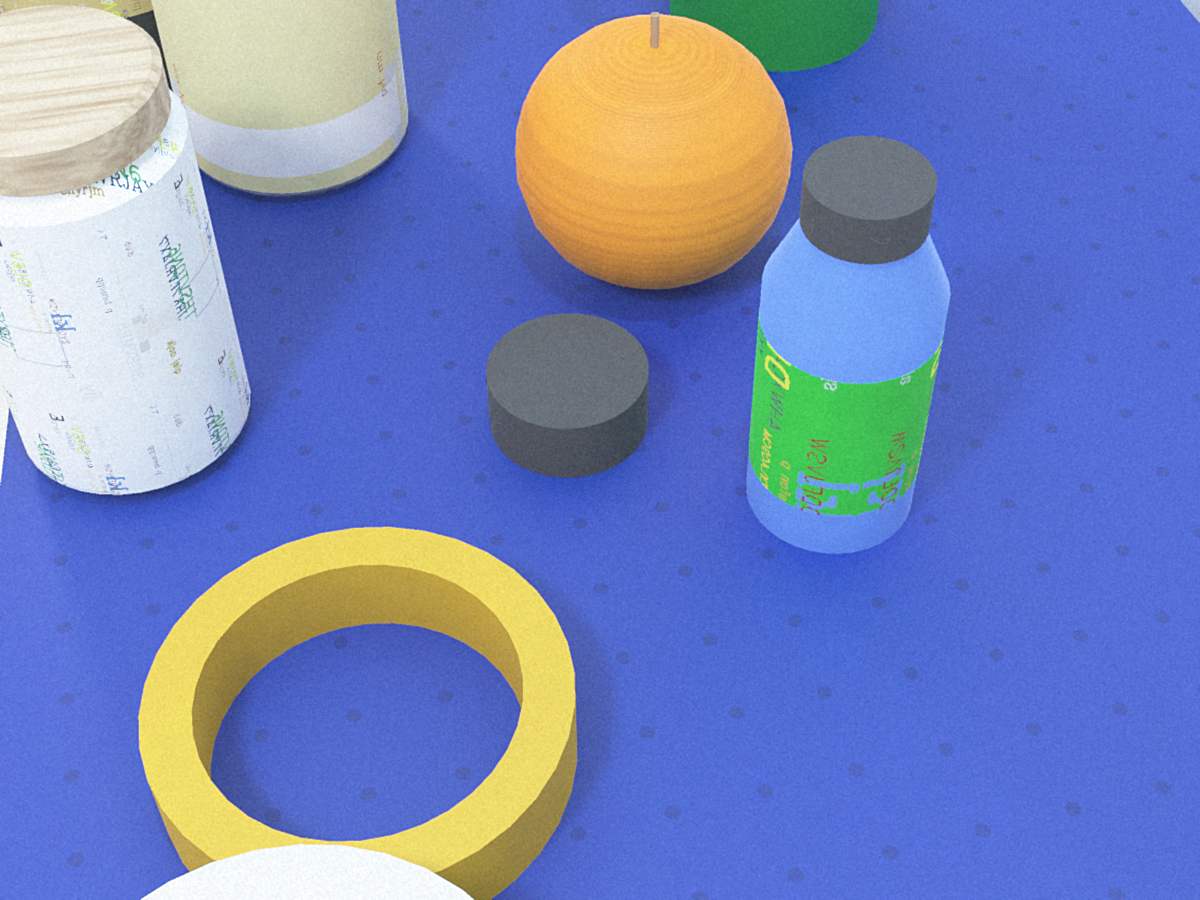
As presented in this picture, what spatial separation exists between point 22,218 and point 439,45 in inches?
9.72

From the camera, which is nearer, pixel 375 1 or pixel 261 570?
pixel 261 570

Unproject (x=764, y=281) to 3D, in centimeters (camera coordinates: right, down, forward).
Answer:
(3.9, -4.0, 41.1)

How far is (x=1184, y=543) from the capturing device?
45.2 centimetres

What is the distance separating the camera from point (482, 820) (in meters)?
0.372

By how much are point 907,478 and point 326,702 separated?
157 mm

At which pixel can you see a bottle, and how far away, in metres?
(847, 349), 0.396 metres

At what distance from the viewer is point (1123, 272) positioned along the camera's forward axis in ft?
1.717

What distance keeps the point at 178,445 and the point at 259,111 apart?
0.123 meters

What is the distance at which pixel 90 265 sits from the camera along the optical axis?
402mm

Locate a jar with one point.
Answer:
[108,261]

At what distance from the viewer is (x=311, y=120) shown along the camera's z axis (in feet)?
1.730

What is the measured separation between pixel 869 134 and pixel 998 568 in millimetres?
184

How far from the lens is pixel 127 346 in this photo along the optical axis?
424 mm

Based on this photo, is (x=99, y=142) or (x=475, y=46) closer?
(x=99, y=142)

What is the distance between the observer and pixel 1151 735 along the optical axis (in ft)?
1.353

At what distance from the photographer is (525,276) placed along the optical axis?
1.724 ft

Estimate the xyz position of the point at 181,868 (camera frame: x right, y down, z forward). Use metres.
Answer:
(-0.096, 0.096, 0.392)

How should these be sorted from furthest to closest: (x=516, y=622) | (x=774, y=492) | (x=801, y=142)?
(x=801, y=142)
(x=774, y=492)
(x=516, y=622)
